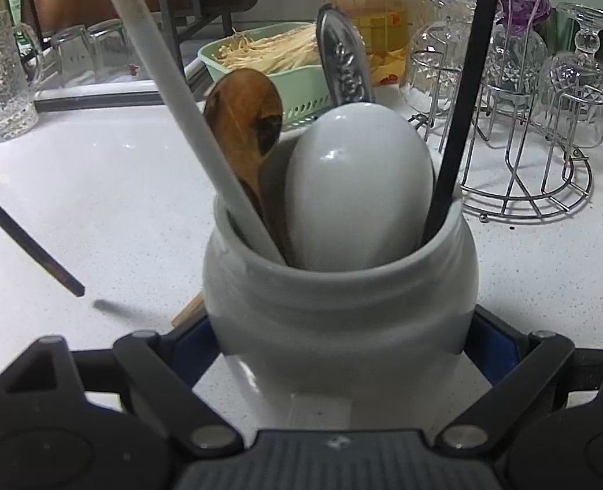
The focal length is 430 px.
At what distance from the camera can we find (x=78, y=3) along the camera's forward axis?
45.8 centimetres

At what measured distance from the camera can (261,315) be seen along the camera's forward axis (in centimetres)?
9.0

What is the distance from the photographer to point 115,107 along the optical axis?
458 millimetres

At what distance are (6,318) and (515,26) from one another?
0.425 meters

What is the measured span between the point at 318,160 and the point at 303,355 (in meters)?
0.044

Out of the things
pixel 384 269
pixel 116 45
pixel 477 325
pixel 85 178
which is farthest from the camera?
pixel 116 45

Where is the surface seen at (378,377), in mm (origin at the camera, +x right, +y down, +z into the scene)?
(17, 30, 91)

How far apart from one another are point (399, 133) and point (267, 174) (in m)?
0.034

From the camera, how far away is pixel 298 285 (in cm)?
8.2

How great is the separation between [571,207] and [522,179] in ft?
0.153

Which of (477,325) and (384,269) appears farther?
(477,325)

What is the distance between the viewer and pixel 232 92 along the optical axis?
3.87 inches

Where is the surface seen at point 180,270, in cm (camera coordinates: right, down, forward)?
(-7.7, 1.7, 26.4)

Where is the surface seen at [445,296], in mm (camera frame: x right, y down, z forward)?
(32, 12, 91)

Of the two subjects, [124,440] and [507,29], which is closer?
[124,440]

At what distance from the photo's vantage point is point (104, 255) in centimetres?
28.0

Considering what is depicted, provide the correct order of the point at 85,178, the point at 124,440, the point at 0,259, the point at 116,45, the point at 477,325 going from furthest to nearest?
the point at 116,45 > the point at 85,178 > the point at 0,259 > the point at 477,325 > the point at 124,440

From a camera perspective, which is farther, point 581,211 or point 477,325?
point 581,211

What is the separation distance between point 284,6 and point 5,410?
552 mm

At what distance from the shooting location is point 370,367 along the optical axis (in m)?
0.089

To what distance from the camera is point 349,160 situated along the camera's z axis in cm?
9.8

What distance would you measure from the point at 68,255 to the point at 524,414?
0.306m

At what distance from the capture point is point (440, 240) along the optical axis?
0.282ft
